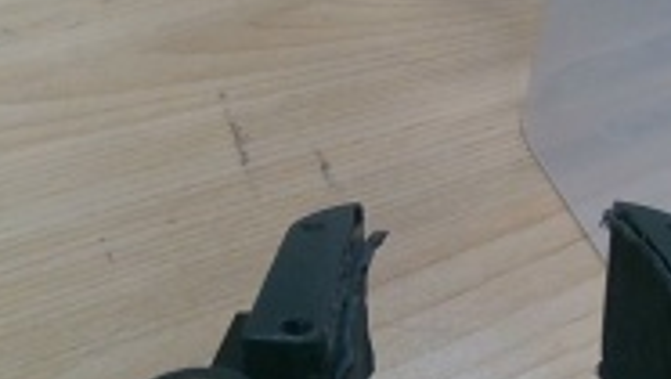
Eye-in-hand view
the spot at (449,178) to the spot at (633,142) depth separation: 4 cm
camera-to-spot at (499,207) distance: 22 cm
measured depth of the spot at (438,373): 19 cm
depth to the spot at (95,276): 21 cm
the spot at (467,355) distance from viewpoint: 19 cm
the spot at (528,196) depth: 22 cm
